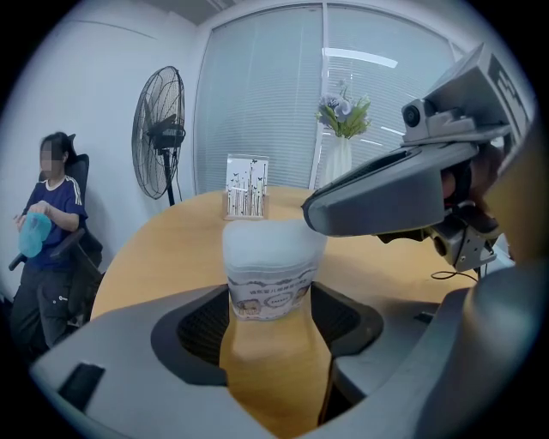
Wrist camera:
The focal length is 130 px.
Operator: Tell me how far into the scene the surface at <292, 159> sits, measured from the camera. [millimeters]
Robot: Somewhere near 821 mm.
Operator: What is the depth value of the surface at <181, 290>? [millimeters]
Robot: It's 114 mm away.
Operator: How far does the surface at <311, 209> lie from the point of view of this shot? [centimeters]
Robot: Approximately 7.4 cm.
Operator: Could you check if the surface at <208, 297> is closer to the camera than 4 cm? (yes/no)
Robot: No.
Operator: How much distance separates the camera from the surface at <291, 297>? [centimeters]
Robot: Somewhere near 9.2 cm.
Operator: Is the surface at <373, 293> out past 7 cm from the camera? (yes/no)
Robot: Yes.
